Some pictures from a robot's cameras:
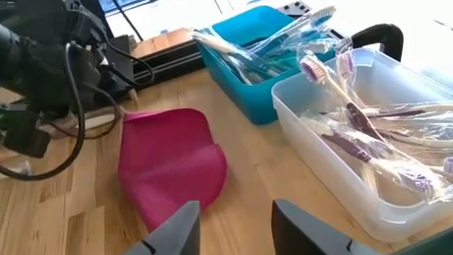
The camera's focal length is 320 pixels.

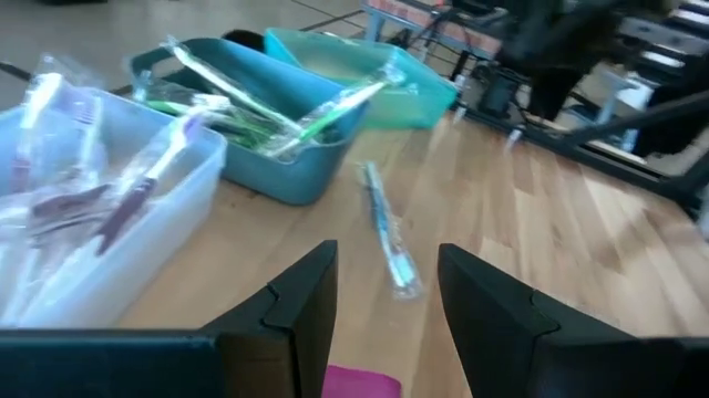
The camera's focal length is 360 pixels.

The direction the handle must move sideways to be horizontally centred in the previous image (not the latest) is left.
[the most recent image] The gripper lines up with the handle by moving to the left.
